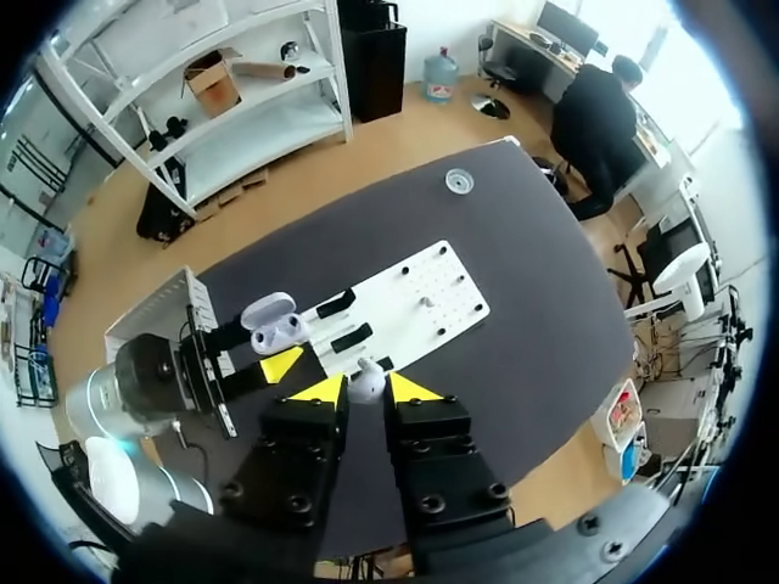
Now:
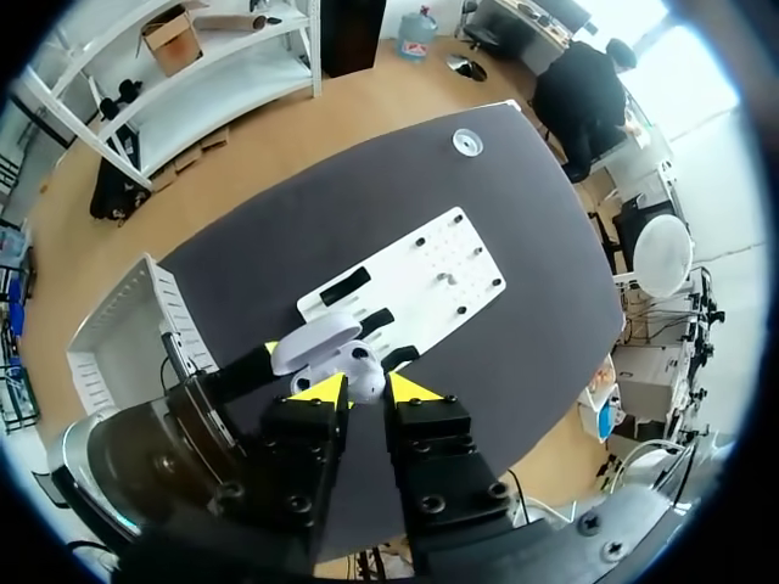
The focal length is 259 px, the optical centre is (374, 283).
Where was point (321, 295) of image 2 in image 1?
[317, 309]
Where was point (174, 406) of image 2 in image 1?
[181, 347]
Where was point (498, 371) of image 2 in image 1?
[480, 393]
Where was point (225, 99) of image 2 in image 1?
[264, 140]
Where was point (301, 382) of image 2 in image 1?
[257, 337]
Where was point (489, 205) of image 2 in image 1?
[477, 237]
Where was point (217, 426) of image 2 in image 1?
[204, 365]
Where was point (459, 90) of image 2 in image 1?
[483, 130]
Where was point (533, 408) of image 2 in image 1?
[521, 434]
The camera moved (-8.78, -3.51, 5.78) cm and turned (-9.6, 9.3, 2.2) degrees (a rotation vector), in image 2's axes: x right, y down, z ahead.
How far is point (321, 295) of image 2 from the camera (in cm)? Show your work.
Same point in image 1: (317, 309)
Lens distortion: small
With the camera's turn undone = (317, 309) rotated by (9.6, -9.3, -2.2) degrees = (271, 269)
Disparity in x = 271 - 321 = -50 px
Pixels from centre = 271 - 374 = -103 px
Depth = (focal length * move right - pixels from centre * move ahead) / disparity = (259 * (-8.78) - (-103) * 5.78) / (-50) = (-2274.02 - (-595.34)) / (-50) = -1678.68 / (-50) = 33.6 cm
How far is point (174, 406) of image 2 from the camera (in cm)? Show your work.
Same point in image 1: (181, 347)
Lens distortion: too large to triangulate
Depth ≈ 10.4 cm
